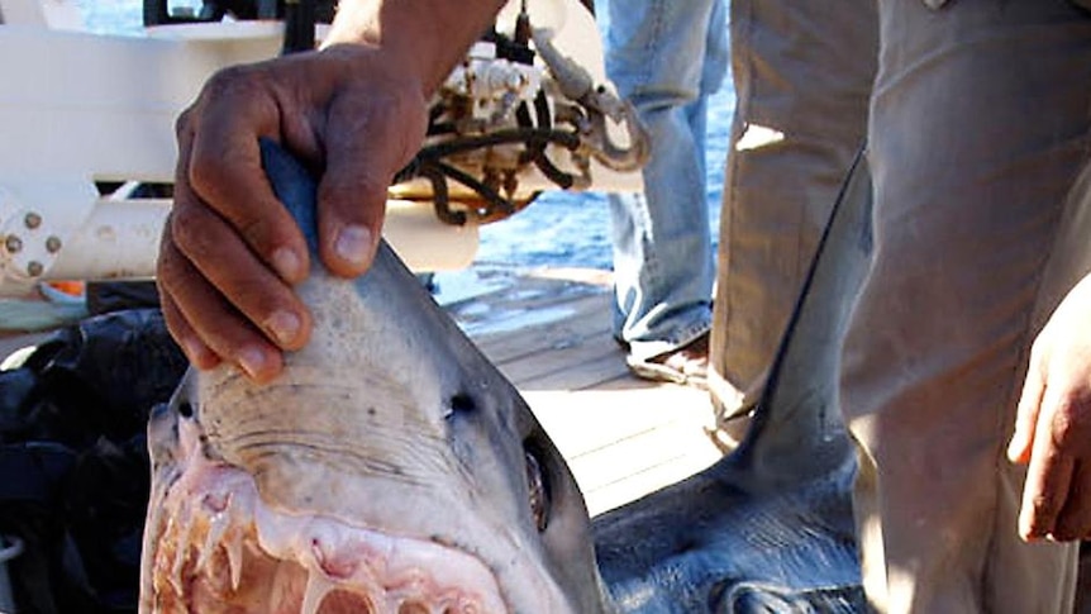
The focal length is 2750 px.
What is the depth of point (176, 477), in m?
1.811
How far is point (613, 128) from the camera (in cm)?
399.9
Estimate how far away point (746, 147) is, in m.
3.639
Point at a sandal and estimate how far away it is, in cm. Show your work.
Location: (676, 365)
Opposite edges: (630, 370), (708, 361)
Size in pixels = √((708 - 630)² + (370 - 361)²) = 79 px
True size ≈ 13.0 cm
Distance = focal length × true size / size in pixels = 2750 × 13.0 / 79 = 452.5 cm
